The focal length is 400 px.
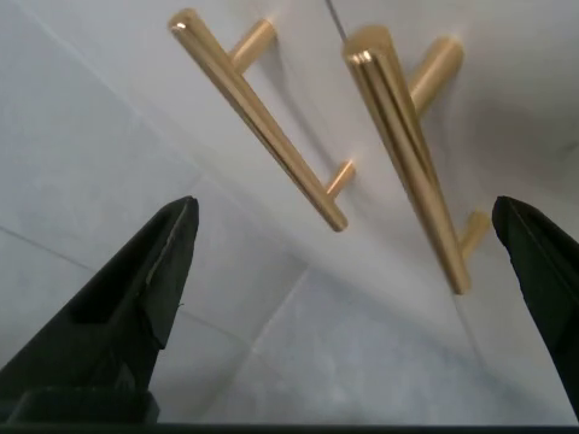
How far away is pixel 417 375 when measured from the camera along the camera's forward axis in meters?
0.677

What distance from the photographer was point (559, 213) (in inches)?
5.68

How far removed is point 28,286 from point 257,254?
36.9 cm

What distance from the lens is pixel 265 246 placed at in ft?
2.563

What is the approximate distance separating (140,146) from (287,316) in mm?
497

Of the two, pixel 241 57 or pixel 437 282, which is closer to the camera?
pixel 241 57

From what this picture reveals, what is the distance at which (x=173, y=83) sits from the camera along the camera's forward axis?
355 mm

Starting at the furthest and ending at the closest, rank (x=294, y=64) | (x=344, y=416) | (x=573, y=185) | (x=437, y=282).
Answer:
(x=344, y=416)
(x=437, y=282)
(x=294, y=64)
(x=573, y=185)

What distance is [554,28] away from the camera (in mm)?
93

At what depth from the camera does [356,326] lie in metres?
0.781

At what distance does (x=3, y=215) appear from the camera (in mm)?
480

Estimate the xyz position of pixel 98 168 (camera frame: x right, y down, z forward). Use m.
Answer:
(-0.246, -0.063, 0.529)

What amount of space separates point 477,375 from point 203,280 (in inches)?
19.38

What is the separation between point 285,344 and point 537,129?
2.635 ft

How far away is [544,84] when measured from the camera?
0.347ft

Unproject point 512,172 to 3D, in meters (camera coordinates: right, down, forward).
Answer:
(0.085, -0.017, 0.144)

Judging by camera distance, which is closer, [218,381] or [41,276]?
[41,276]

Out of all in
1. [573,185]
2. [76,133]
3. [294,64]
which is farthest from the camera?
[76,133]

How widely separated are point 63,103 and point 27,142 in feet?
0.198

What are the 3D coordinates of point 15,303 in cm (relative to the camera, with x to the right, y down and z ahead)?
(-34.6, 10.9, 52.4)

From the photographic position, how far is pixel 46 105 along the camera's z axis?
1.535ft

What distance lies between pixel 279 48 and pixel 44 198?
1.451 ft
